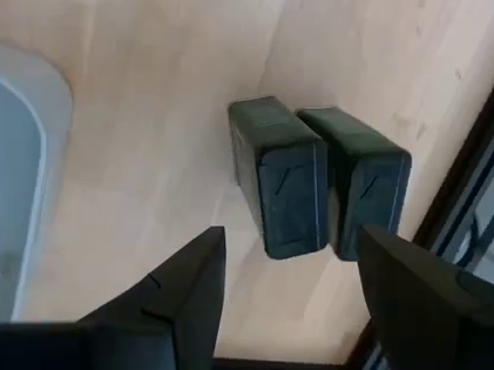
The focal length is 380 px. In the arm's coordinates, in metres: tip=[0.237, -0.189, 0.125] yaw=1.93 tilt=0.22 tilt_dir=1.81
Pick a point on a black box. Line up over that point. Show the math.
Black box: pixel (277, 147)
Spot straight below the gripper: (241, 160)
Offset right in the picture ≈ 0.013 m
Offset up in the picture ≈ 0.008 m
Picture right, in the arm's axes = (cos(yaw), sin(yaw)) = (cos(1.93), sin(1.93)) = (-0.352, 0.936)
Picture up, in the arm's axes = (-sin(yaw), cos(yaw)) = (-0.936, -0.352)
Move = offset right × picture right + offset up × picture up = 0.013 × (-0.352, 0.936) + 0.008 × (-0.936, -0.352) = (-0.012, 0.009) m
New position = tip + move = (0.237, -0.189) + (-0.012, 0.009) = (0.225, -0.180) m
Length of the move = √((-0.012)² + 0.009²) = 0.015 m
Lined up to begin with (within 0.02 m)? 0.015 < 0.02, so yes
